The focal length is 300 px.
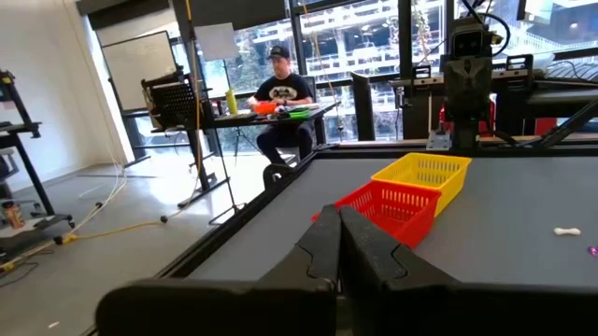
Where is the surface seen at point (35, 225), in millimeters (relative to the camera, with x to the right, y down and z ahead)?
(-2253, 462, 2538)

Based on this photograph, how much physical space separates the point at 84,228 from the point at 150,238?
84.9 centimetres

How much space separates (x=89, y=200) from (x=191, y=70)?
2.109m

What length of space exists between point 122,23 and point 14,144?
190.1 cm

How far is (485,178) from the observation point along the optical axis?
0.557 m

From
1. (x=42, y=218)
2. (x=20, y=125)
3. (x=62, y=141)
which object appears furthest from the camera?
(x=62, y=141)

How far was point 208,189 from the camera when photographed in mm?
3066

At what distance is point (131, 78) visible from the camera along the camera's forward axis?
3022 millimetres

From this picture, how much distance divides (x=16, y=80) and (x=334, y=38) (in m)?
3.513

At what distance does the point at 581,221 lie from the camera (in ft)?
1.302

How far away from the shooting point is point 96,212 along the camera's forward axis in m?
2.978

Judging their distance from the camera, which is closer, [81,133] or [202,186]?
[202,186]

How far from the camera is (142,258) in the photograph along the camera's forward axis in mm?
2070

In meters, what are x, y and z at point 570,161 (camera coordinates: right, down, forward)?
(0.512, -0.017, 0.571)

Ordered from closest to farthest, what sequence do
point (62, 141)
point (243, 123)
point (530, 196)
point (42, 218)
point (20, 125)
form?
1. point (530, 196)
2. point (243, 123)
3. point (20, 125)
4. point (42, 218)
5. point (62, 141)

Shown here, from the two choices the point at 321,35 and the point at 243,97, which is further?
the point at 243,97

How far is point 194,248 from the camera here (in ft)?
1.475

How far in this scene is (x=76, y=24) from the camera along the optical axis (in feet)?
11.824

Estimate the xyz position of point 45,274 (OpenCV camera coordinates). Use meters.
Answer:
(-1.761, 0.714, 2.056)

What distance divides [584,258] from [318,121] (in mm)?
2137

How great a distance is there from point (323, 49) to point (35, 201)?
3.243 metres

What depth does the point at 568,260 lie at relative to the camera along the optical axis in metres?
0.335

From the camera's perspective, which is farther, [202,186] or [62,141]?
[62,141]
